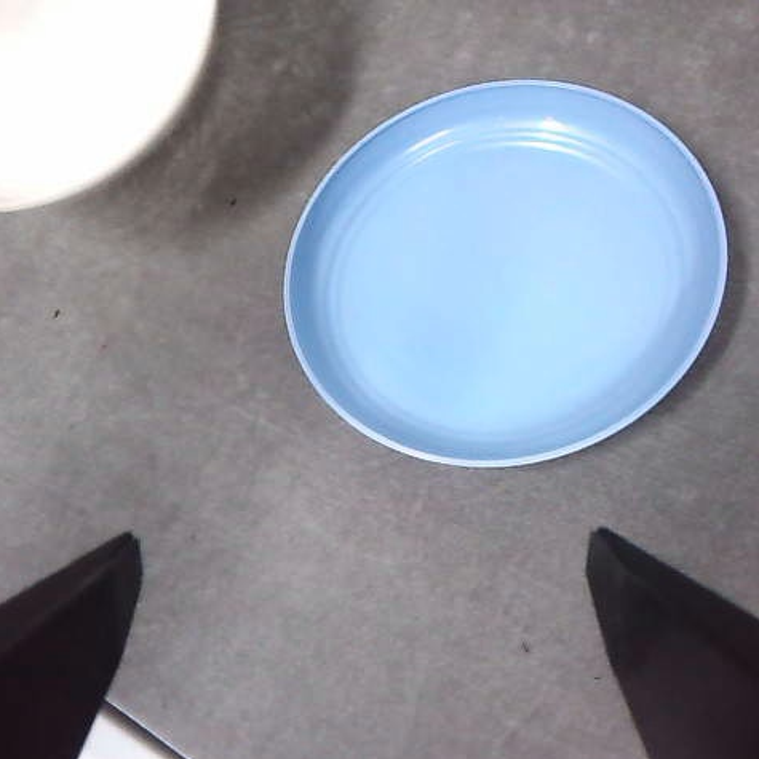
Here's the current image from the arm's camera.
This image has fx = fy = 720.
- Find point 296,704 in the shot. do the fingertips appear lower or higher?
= higher
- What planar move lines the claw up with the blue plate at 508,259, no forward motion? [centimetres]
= 7 right, 0 up
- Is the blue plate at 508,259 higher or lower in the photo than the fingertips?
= higher
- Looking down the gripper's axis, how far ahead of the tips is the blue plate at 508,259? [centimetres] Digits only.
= 25
